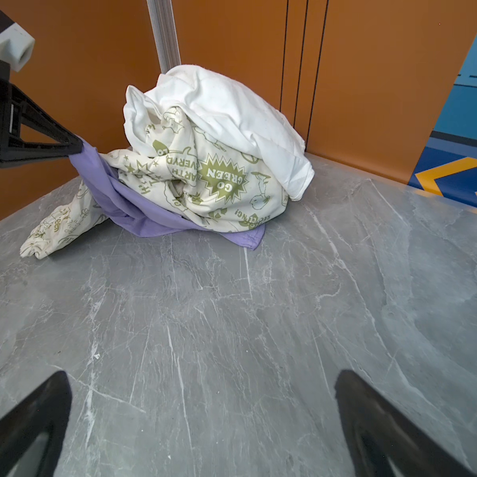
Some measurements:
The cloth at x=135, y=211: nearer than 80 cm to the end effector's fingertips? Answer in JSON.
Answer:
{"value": true}
